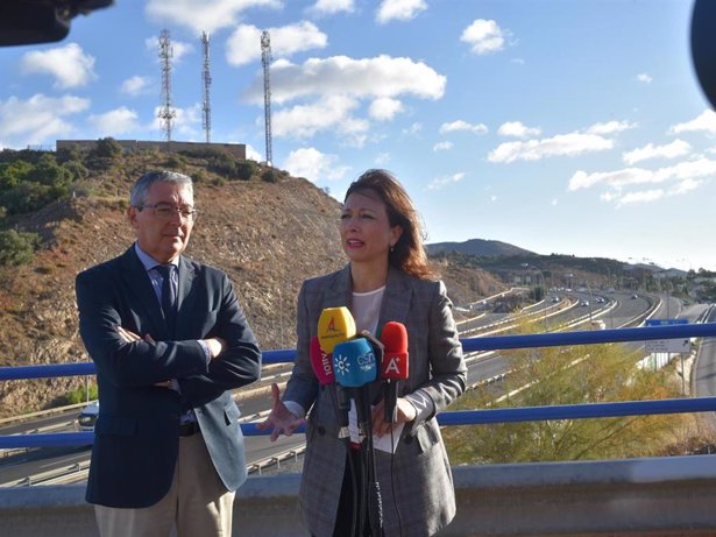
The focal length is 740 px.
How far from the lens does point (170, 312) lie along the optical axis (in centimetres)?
299

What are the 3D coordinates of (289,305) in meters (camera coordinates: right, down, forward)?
(-4.73, 2.57, 51.23)

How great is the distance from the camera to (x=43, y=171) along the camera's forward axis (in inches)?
2249

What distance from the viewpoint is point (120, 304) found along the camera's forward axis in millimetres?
2903

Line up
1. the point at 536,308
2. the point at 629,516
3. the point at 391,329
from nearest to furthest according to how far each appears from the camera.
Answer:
the point at 391,329
the point at 629,516
the point at 536,308

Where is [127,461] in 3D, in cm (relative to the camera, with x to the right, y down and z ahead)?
(-85, 71, 274)

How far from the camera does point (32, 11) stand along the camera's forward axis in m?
1.16

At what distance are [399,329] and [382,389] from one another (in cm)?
21

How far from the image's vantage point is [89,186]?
5417cm

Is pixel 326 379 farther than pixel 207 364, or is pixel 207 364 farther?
pixel 207 364

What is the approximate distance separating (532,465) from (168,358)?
1.79m

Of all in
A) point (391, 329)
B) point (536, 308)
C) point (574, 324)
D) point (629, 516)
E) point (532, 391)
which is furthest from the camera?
point (536, 308)

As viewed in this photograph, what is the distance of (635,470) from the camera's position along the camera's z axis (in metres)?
3.39

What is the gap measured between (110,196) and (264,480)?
5427cm

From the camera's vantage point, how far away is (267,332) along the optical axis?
4643 centimetres

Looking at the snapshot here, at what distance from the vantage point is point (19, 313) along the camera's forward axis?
38152 millimetres

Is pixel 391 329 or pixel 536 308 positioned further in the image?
pixel 536 308

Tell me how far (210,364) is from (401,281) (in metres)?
0.84

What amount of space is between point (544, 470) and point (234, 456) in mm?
1451

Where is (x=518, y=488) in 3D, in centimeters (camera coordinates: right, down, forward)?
(75, 102, 344)

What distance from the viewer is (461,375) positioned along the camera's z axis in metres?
2.72

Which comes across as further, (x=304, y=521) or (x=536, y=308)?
(x=536, y=308)

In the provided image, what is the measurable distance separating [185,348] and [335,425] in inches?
25.6
